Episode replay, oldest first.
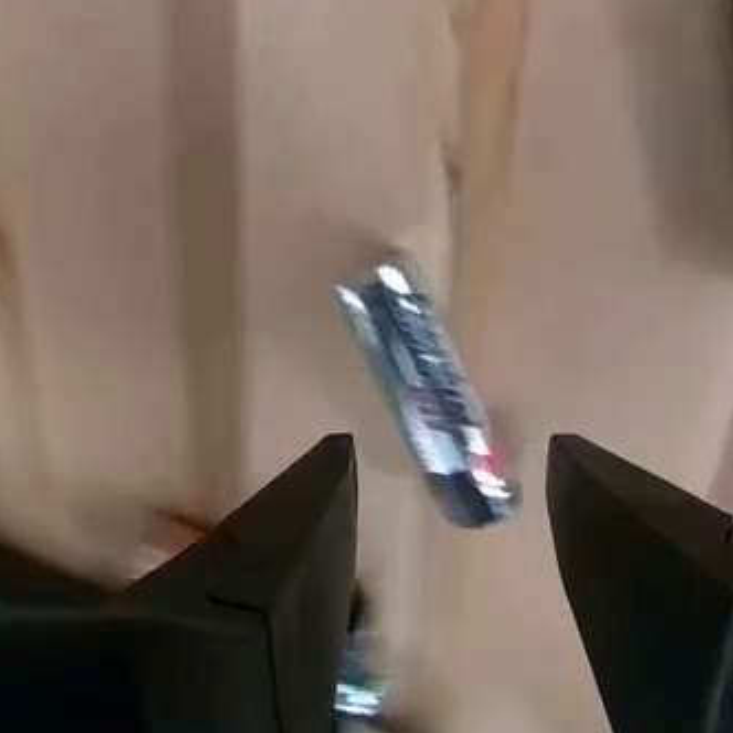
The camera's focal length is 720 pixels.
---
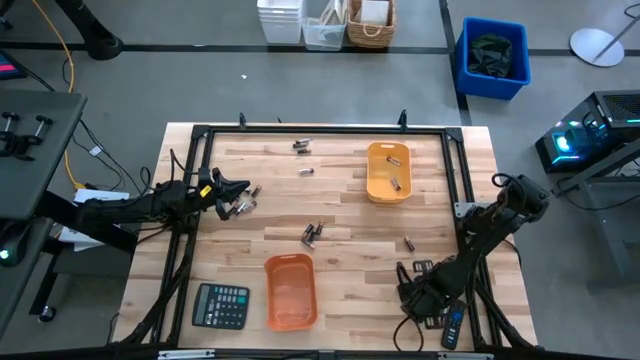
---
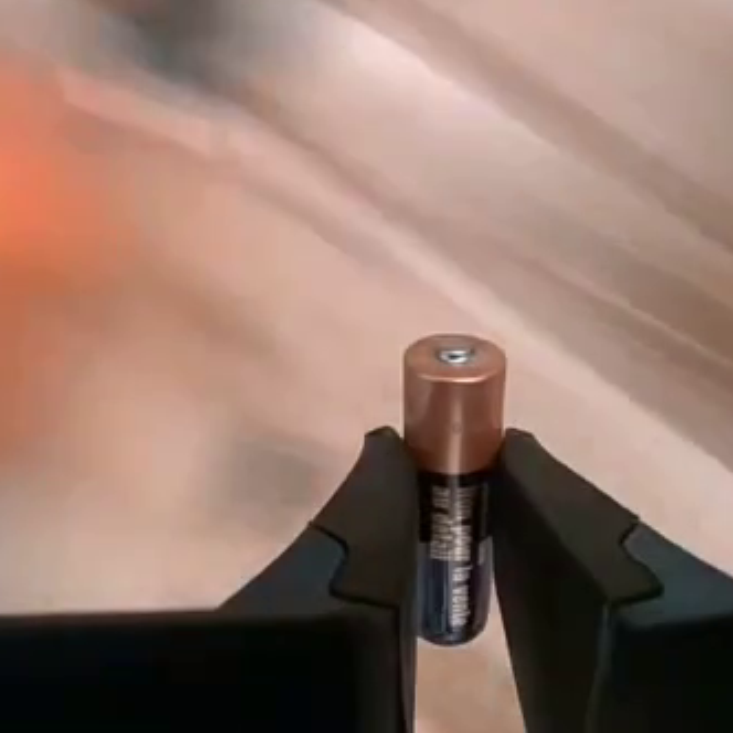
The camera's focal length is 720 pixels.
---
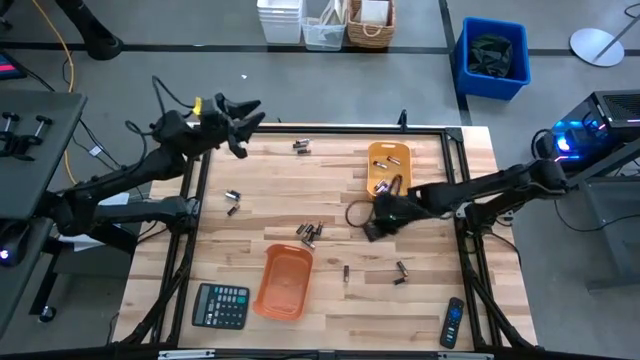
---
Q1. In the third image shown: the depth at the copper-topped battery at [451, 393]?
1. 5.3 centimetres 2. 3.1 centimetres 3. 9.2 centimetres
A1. 3

